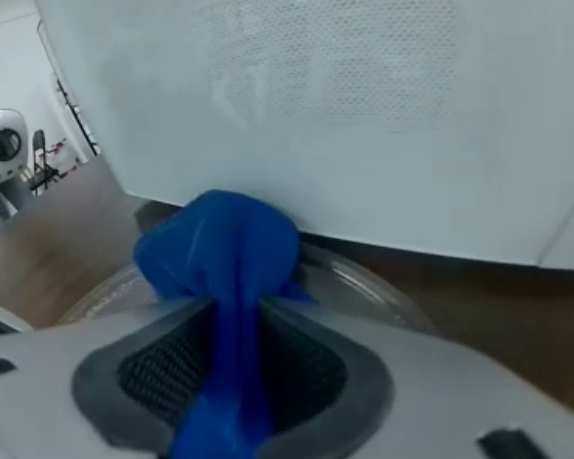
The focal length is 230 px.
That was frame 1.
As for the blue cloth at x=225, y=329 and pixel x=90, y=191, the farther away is pixel x=90, y=191.
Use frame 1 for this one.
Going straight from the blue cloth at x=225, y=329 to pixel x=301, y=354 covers 4 centimeters.
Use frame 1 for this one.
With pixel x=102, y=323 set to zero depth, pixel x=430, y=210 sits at 5 centimeters.
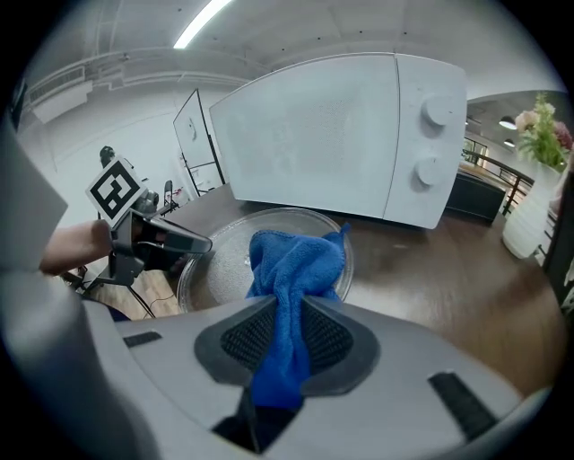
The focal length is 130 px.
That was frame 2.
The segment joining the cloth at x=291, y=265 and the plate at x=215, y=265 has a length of 15 centimeters.
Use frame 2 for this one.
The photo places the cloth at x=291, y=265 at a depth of 11 centimeters.
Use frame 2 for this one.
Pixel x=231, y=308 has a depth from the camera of 8 centimeters.
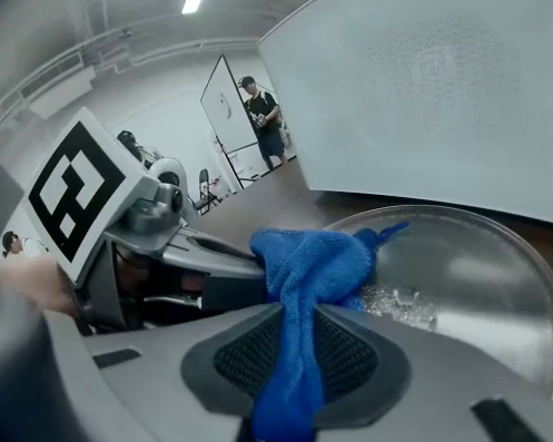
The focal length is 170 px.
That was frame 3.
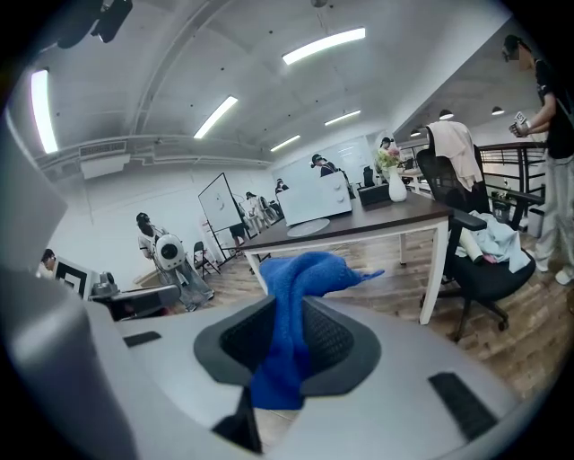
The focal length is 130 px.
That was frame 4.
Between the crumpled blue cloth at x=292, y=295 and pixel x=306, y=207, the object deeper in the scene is pixel x=306, y=207.
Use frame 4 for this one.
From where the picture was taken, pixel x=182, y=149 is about 267 centimeters away.
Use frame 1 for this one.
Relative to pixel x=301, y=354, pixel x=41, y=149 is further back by 136 centimeters.
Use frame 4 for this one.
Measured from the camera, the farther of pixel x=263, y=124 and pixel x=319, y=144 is pixel x=319, y=144.
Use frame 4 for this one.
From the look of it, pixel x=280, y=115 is 378 centimeters from the camera.
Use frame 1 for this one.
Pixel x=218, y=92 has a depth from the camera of 10 centimeters.
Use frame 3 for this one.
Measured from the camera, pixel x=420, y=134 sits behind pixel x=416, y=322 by 3 centimeters.
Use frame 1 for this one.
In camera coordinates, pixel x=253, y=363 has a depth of 11 centimeters.
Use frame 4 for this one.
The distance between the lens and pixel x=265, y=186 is 568 centimeters.
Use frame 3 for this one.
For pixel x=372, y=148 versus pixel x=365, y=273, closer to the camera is pixel x=365, y=273.
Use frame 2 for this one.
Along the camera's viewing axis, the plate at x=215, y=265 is 19 centimeters out.
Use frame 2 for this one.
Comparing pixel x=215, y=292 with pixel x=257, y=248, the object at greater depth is pixel x=215, y=292.
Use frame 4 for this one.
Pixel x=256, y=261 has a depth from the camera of 98 centimeters.
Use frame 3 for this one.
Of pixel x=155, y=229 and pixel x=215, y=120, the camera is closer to pixel x=155, y=229.
